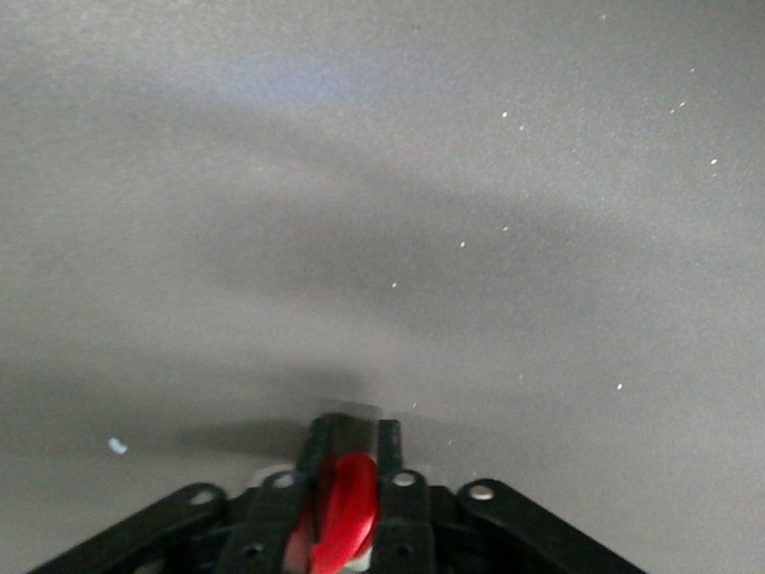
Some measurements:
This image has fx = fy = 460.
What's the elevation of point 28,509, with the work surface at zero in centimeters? approx. 0.0 centimeters
